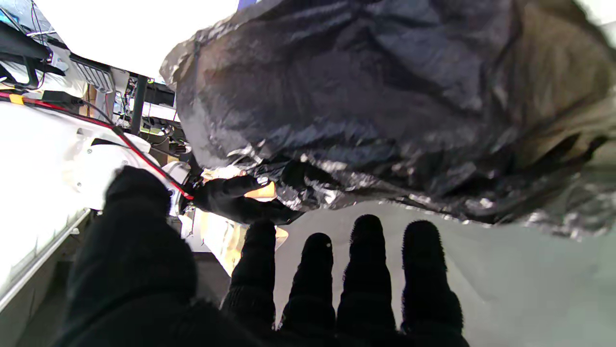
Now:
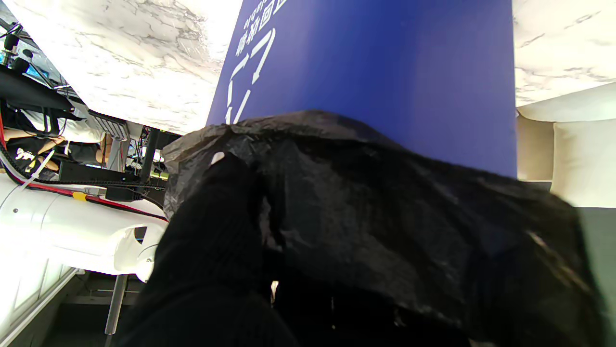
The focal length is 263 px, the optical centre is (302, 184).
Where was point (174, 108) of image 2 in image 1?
[164, 50]
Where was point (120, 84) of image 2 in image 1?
[104, 21]
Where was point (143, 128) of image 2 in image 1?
[129, 77]
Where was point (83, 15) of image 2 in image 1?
out of view
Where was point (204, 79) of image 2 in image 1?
[195, 14]
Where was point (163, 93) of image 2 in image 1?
[151, 32]
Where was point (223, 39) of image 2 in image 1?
out of view
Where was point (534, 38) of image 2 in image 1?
out of view
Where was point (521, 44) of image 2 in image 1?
out of view
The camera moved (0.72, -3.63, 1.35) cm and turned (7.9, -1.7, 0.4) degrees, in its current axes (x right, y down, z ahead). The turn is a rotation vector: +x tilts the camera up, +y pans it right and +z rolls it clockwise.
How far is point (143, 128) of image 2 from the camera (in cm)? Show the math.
Match in image 1: (129, 77)
Lens distortion: small
Without the rotation = (129, 77) rotated by (-7.9, 1.7, -0.4) degrees = (147, 120)
Disparity in y = 120 - 128 = -8 px, too small to triangulate
Depth by eye ~ 123.0 cm
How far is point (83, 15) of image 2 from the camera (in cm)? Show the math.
Match in image 1: out of view, so can't triangulate
Depth by eye ~ 36.0 cm
